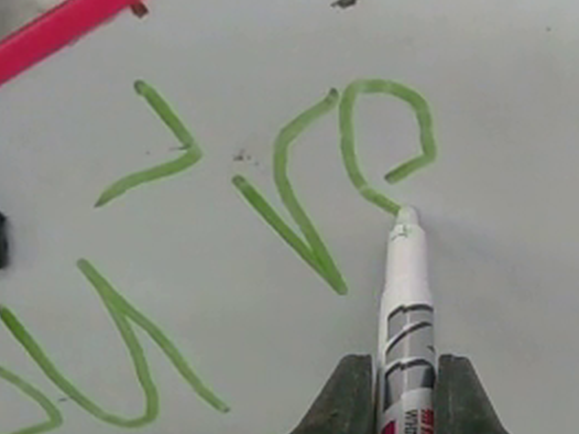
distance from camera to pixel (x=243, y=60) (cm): 17
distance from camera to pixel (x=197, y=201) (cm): 18
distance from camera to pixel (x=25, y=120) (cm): 18
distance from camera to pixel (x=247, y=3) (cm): 17
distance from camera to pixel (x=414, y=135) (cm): 18
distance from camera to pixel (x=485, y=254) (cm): 19
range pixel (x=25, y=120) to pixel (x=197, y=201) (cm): 4
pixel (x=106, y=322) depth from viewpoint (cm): 20
